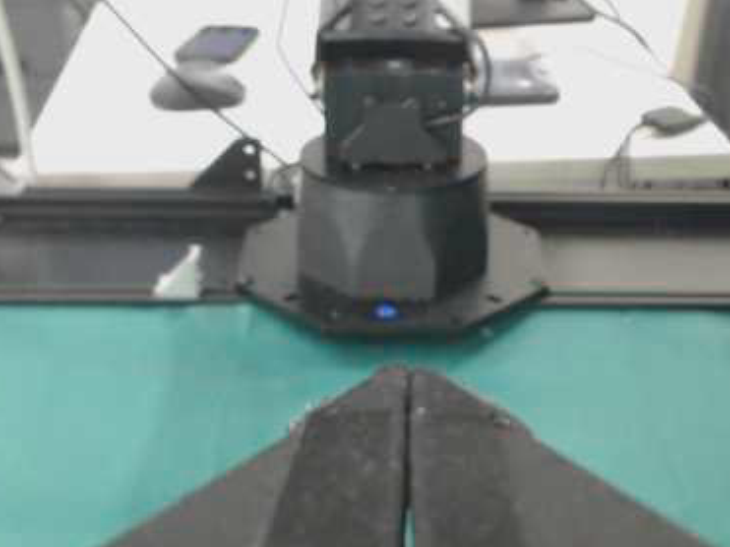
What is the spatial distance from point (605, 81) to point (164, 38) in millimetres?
481

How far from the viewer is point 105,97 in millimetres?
1235

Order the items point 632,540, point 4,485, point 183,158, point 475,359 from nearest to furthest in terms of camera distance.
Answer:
point 632,540, point 4,485, point 475,359, point 183,158

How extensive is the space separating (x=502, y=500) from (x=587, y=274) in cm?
79.1

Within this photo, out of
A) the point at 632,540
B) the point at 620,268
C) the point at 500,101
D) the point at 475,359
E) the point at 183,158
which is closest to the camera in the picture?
the point at 632,540

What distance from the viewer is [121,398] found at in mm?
729

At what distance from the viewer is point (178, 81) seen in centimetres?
114.8

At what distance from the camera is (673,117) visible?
119.7 cm

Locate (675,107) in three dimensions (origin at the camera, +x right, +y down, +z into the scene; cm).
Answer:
(29.7, -15.9, 122.5)

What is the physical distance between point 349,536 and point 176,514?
0.58 inches

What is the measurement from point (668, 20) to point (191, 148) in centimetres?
133.2

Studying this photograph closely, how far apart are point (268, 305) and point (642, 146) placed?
47.5cm

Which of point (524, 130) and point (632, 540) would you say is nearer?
point (632, 540)

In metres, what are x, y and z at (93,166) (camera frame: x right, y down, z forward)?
(-0.224, -0.088, 1.073)

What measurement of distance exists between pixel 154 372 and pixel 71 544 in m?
0.164

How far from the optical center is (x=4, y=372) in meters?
0.755

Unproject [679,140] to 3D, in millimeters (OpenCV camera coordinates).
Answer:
(285, -120, 1162)

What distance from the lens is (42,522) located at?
624mm

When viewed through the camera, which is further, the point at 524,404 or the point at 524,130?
the point at 524,130

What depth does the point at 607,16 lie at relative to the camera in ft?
4.998

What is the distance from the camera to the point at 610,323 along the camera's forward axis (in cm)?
82.1

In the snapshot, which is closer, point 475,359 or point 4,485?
point 4,485

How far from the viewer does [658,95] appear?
4.177 ft
